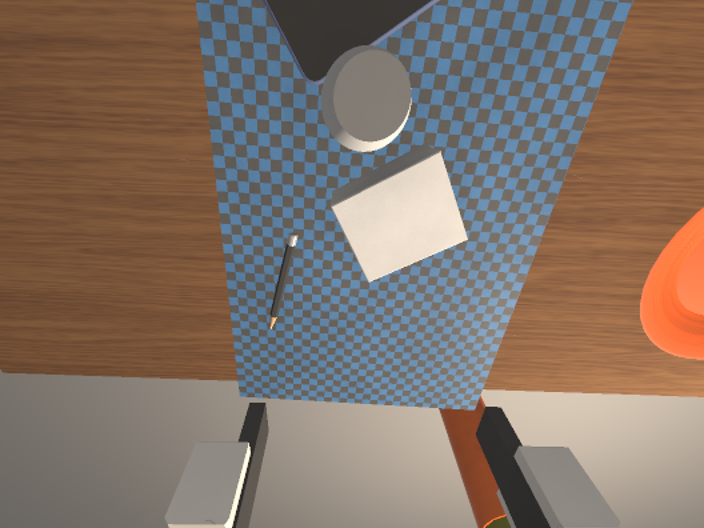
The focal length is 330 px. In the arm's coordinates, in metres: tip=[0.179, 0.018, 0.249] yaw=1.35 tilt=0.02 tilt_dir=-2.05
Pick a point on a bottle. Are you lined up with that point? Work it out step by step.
Bottle: pixel (366, 98)
Going straight down, the gripper lands at: (356, 246)
Error right in the image ≈ -0.007 m (measured parallel to the ground, though from here the point appears right of the landing spot)
Error up in the image ≈ 0.106 m
Image right, in the arm's axes = (cos(yaw), sin(yaw)) = (cos(1.35), sin(1.35)) = (0.219, 0.976)
Image up, in the arm's axes = (-sin(yaw), cos(yaw)) = (-0.976, 0.219)
Move = error right * image right + error up * image up = -0.007 * (0.219, 0.976) + 0.106 * (-0.976, 0.219) = (-0.105, 0.016) m
Goal = tip + move = (0.179, 0.018) + (-0.105, 0.016) = (0.074, 0.034) m
Distance to move = sqrt((-0.105)^2 + 0.016^2) = 0.106 m
Lined up (within 0.02 m)? 0.106 >= 0.02, so no
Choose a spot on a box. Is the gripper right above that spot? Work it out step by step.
Box: pixel (399, 212)
Going straight down, the gripper lands at: (356, 246)
Error right in the image ≈ 0.024 m
Error up in the image ≈ 0.044 m
Image right, in the arm's axes = (cos(yaw), sin(yaw)) = (cos(1.35), sin(1.35)) = (0.219, 0.976)
Image up, in the arm's axes = (-sin(yaw), cos(yaw)) = (-0.976, 0.219)
Move = error right * image right + error up * image up = 0.024 * (0.219, 0.976) + 0.044 * (-0.976, 0.219) = (-0.038, 0.033) m
Goal = tip + move = (0.179, 0.018) + (-0.038, 0.033) = (0.141, 0.051) m
Distance to move = sqrt((-0.038)^2 + 0.033^2) = 0.050 m
Lined up (within 0.02 m)? 0.050 >= 0.02, so no
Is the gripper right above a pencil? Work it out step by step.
Pencil: pixel (283, 276)
Going straight down, the gripper lands at: (356, 246)
Error right in the image ≈ -0.064 m
Error up in the image ≈ -0.028 m
Image right, in the arm's axes = (cos(yaw), sin(yaw)) = (cos(1.35), sin(1.35)) = (0.219, 0.976)
Image up, in the arm's axes = (-sin(yaw), cos(yaw)) = (-0.976, 0.219)
Move = error right * image right + error up * image up = -0.064 * (0.219, 0.976) + (-0.028) * (-0.976, 0.219) = (0.013, -0.069) m
Goal = tip + move = (0.179, 0.018) + (0.013, -0.069) = (0.192, -0.051) m
Distance to move = sqrt(0.013^2 + (-0.069)^2) = 0.070 m
Lined up (within 0.02 m)? 0.070 >= 0.02, so no
